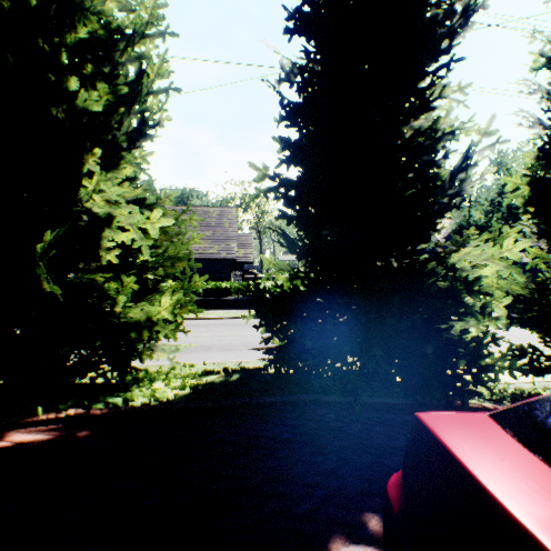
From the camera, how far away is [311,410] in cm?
477

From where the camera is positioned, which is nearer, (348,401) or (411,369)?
(348,401)

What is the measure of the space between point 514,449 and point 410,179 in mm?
4527

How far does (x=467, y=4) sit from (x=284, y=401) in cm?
692

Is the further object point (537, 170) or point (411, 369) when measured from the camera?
point (537, 170)

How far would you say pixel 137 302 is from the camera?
6008mm

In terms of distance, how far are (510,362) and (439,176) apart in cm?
337

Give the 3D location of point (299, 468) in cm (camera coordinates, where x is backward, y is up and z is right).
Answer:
(-335, -185, 24)

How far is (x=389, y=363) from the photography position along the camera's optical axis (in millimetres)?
6408

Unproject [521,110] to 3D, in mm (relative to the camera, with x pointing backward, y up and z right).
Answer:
(-8763, 4215, 6321)

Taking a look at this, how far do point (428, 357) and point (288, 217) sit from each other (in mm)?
3349

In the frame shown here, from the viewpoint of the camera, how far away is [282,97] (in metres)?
6.23

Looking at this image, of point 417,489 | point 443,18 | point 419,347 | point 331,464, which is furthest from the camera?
point 443,18

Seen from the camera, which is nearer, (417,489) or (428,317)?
(417,489)

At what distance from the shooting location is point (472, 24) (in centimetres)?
594

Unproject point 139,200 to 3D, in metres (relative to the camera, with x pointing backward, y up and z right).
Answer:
(-6.19, 1.25, -2.26)

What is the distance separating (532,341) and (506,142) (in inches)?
475

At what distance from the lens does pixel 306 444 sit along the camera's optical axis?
12.5ft

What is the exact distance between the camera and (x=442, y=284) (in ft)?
19.2

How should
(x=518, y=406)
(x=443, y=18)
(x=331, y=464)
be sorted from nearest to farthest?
(x=518, y=406) < (x=331, y=464) < (x=443, y=18)

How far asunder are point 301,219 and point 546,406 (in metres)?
5.00

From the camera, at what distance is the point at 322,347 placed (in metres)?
5.72

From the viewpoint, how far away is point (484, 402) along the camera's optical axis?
619cm
